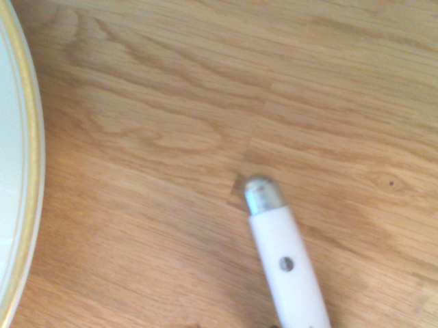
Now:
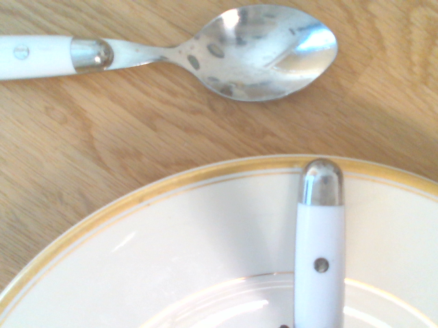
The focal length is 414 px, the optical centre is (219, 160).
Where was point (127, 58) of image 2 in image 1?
out of view
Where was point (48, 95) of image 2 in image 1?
out of view
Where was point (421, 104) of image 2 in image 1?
out of view
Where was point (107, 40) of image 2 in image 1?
out of view
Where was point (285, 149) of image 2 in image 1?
out of view
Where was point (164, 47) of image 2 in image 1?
out of view
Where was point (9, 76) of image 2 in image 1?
out of view
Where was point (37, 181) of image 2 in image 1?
out of view
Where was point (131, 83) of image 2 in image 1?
out of view
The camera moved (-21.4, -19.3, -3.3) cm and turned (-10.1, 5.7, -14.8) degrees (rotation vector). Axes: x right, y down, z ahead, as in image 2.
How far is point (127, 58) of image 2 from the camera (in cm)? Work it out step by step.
In image 1: out of view, so can't triangulate
Depth ≈ 15.1 cm
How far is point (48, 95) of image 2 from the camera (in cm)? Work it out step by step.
In image 1: out of view, so can't triangulate
Depth ≈ 15.9 cm
